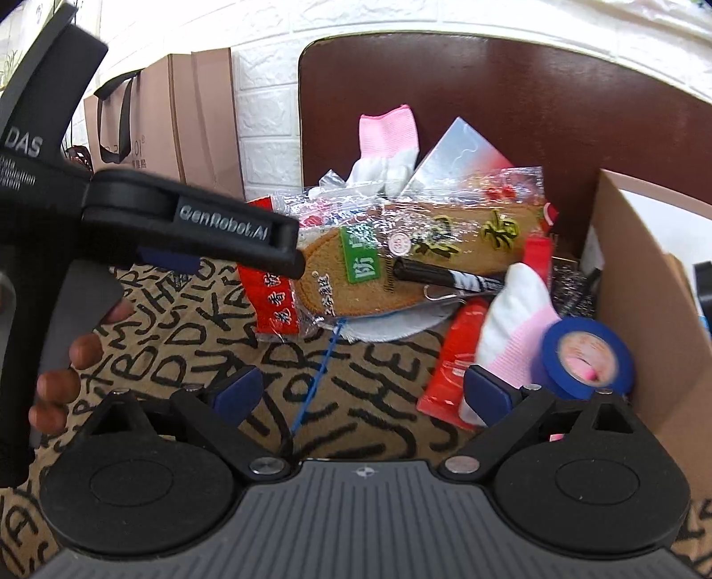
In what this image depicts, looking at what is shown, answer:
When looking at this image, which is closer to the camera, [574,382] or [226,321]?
[574,382]

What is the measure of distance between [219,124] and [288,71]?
12.4cm

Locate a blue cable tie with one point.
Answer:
(315, 379)

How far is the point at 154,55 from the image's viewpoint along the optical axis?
1.363ft

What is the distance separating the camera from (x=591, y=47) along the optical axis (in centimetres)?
21.4

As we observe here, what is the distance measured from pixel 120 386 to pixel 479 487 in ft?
0.840

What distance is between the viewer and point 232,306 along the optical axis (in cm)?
27.5

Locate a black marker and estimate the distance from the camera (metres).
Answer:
(445, 275), 0.228 metres

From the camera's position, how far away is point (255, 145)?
440 millimetres

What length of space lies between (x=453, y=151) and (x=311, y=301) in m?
0.169

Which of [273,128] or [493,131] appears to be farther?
[273,128]

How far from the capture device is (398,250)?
229 millimetres

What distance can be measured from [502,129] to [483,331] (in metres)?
0.218

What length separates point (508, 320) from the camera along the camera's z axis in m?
0.184

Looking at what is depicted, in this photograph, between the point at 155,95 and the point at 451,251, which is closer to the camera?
the point at 451,251

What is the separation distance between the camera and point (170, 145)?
345 mm

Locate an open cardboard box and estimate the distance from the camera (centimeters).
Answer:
[641,285], 14.1 centimeters

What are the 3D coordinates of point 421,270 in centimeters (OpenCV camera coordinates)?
(3.8, -1.4, 22.4)

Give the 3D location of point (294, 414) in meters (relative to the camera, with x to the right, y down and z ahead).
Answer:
(-0.043, 0.075, 0.187)

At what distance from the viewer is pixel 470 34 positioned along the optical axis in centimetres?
24.8

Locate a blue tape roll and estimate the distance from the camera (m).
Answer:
[586, 356], 0.138 m
